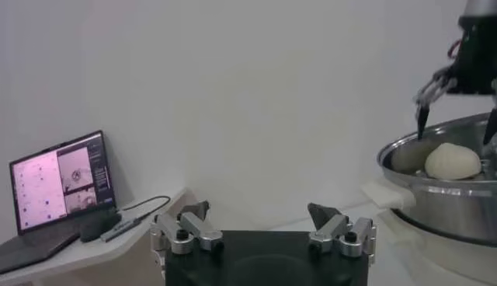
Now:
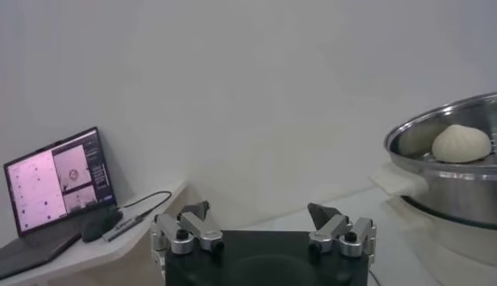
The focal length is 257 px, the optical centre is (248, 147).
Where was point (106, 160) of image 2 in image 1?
[109, 163]
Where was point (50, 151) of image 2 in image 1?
[55, 152]
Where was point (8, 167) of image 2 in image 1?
[14, 165]
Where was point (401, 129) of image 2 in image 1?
[394, 145]
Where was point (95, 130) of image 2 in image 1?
[100, 134]
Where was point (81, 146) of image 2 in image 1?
[85, 148]
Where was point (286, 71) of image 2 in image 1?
[288, 85]
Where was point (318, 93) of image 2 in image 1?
[317, 107]
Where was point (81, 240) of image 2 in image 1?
[79, 240]
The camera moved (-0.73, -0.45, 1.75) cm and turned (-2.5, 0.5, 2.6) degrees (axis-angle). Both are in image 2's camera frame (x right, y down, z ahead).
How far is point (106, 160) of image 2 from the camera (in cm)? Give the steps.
Same point in image 1: (109, 163)
Lens distortion: small
Corrected for the turn = (109, 163) rotated by (2.5, -0.5, -2.6) degrees = (107, 158)
Shift in y = 158 - 160 = -2 px, too small to triangulate
Estimated depth ~ 86.0 cm
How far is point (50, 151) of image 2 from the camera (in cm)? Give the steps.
Same point in image 1: (55, 152)
Lens distortion: small
Corrected for the turn = (55, 152) rotated by (2.5, -0.5, -2.6) degrees = (52, 150)
Shift in x = 52 - 50 = 2 px, too small to triangulate
Estimated depth ~ 86.3 cm
